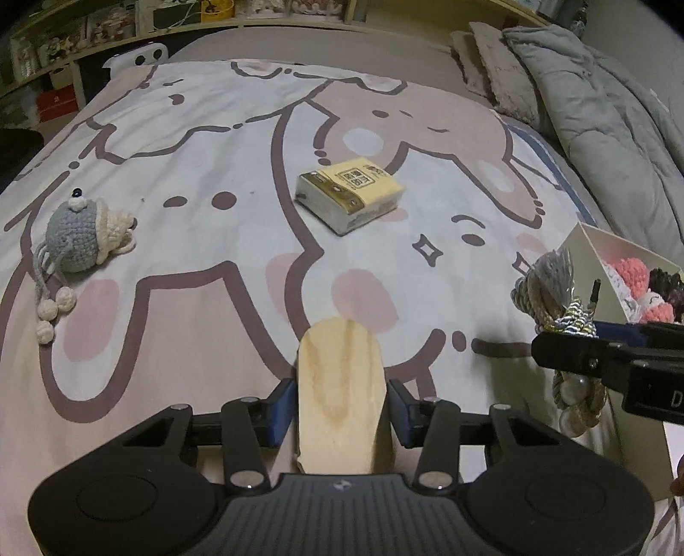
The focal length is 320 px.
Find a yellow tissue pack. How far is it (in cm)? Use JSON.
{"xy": [351, 195], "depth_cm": 22.2}
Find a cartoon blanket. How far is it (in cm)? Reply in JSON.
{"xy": [193, 141], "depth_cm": 26.7}
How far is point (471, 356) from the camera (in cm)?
19.9
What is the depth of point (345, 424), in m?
0.132
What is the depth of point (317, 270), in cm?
20.9
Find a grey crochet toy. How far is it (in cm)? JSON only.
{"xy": [79, 238], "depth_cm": 14.4}
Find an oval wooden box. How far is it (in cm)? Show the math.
Position in the image: (340, 394)
Opposite edges: (298, 395), (385, 395)
Size in pixels = 385 − 298 = 87 px
Real size ≈ 3.9 cm
Distance = focal length × real size ÷ size in pixels = 320 × 3.9 ÷ 87 = 14.3 cm
